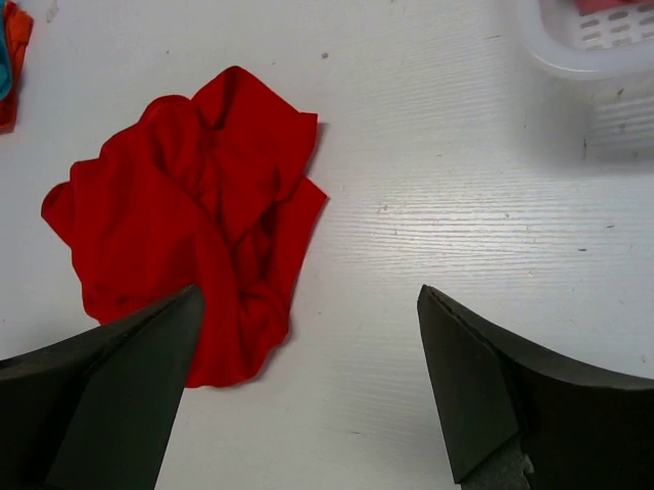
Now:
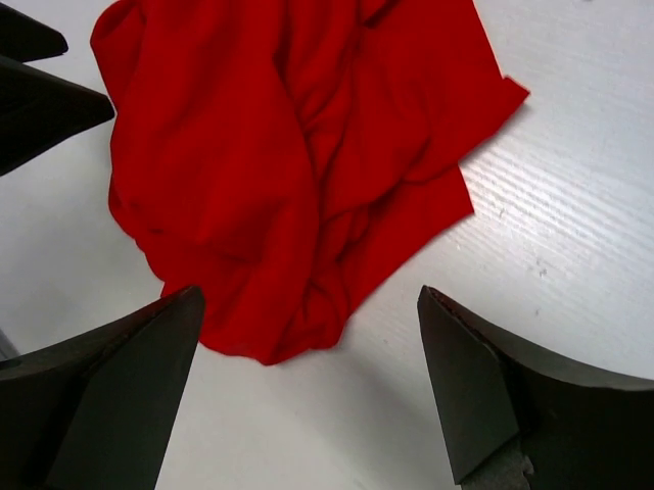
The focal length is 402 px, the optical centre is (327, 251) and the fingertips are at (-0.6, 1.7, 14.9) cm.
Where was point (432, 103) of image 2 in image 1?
[270, 149]
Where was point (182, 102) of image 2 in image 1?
[110, 215]
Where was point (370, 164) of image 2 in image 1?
[245, 199]
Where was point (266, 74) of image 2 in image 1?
[154, 174]
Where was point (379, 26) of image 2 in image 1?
[223, 126]
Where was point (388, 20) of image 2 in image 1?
[227, 120]
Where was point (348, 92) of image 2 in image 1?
[212, 164]
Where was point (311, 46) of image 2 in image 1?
[177, 149]
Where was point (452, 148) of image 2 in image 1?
[293, 166]
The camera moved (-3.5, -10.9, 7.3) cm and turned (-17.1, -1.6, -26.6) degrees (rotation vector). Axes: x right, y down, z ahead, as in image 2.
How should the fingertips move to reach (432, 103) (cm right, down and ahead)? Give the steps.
In image 1: (270, 149)
Lens distortion: small
Without the rotation = (270, 149) rotated by (17.1, 1.6, 26.6) degrees = (363, -4)
Disparity in y = -4 - 103 = -107 px
Pixels from centre = -4 - 251 = -255 px
Depth = (focal length * move down - pixels from centre * move ahead) / disparity = (402 * (-10.9) - (-255) * 7.3) / (-107) = (-4381.8 - (-1861.5)) / (-107) = -2520.3 / (-107) = 23.6 cm
Right of the camera = (x - centre x) * depth / focal length = (432 - 327) * 23.6 / 402 = 6.2 cm
Down from the camera = (y - centre y) * depth / focal length = (103 - 251) * 23.6 / 402 = -8.7 cm
From the fingertips = (right, down, depth) - fingertips = (6.2, -8.7, 23.6) - (-0.6, 1.7, 14.9) = (6.8, -10.4, 8.7) cm
If I closed now, would that point be between the fingertips? no
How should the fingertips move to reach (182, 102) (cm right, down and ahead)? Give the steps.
In image 1: (110, 215)
Lens distortion: small
Without the rotation = (110, 215) rotated by (17.1, 1.6, 26.6) degrees = (172, -12)
Disparity in y = -12 - 102 = -114 px
Pixels from centre = -12 - 251 = -263 px
Depth = (focal length * move down - pixels from centre * move ahead) / disparity = (402 * (-10.9) - (-263) * 7.3) / (-114) = (-4381.8 - (-1919.9)) / (-114) = -2461.9 / (-114) = 21.6 cm
Right of the camera = (x - centre x) * depth / focal length = (182 - 327) * 21.6 / 402 = -7.8 cm
Down from the camera = (y - centre y) * depth / focal length = (102 - 251) * 21.6 / 402 = -8.0 cm
From the fingertips = (right, down, depth) - fingertips = (-7.8, -8.0, 21.6) - (-0.6, 1.7, 14.9) = (-7.2, -9.7, 6.7) cm
If I closed now, would that point be between the fingertips? no
